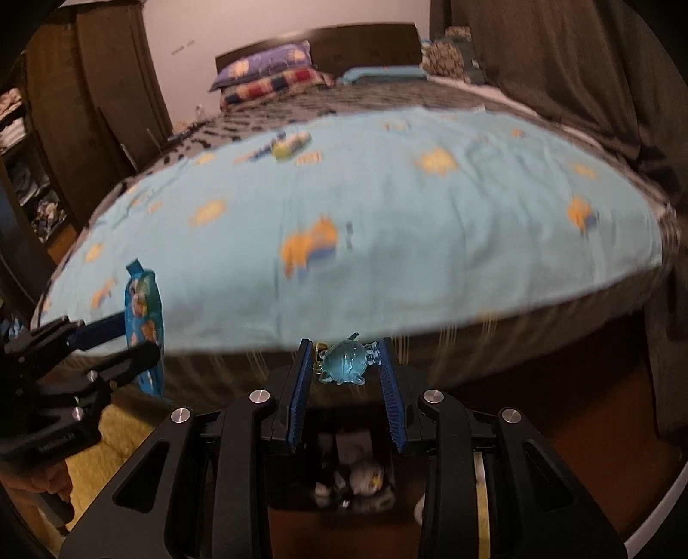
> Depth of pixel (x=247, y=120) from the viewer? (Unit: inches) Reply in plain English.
Pixel (x=247, y=120) is at a depth of 37.1 inches.
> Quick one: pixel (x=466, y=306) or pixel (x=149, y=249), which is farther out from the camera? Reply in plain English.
For pixel (x=149, y=249) versus pixel (x=466, y=306), the deeper object is pixel (x=149, y=249).
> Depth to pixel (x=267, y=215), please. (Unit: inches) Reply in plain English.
The z-distance from the camera to pixel (x=267, y=215) is 10.1 inches.
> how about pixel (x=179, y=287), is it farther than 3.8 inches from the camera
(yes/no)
yes
